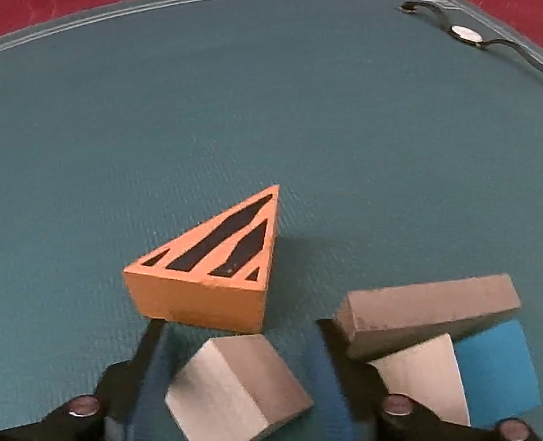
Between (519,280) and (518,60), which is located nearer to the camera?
(519,280)

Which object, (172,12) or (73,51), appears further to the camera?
(172,12)

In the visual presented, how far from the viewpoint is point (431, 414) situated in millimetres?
74

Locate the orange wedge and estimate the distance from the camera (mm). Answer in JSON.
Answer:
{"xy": [210, 273], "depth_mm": 110}

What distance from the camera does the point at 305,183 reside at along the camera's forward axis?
7.06 inches

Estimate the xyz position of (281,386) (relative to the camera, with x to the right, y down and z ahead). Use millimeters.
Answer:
(3, 49, 112)

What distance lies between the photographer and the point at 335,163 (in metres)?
0.189

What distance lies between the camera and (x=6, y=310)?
0.127 m

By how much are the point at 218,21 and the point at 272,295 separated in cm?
24.6

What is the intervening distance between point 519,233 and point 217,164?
149 millimetres

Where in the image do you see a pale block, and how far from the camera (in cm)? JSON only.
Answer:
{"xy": [239, 398], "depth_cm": 10.0}

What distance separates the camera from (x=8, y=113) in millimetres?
210

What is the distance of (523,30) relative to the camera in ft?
1.902

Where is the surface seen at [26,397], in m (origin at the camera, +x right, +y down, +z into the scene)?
(-0.081, 0.060, 0.107)

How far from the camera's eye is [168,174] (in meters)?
0.178

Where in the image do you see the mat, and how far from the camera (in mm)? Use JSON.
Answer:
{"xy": [47, 192], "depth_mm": 168}

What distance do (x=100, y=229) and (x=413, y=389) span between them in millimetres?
131

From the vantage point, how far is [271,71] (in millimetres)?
244

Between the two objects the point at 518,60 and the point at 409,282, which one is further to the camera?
the point at 518,60

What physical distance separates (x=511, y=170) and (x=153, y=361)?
0.204m
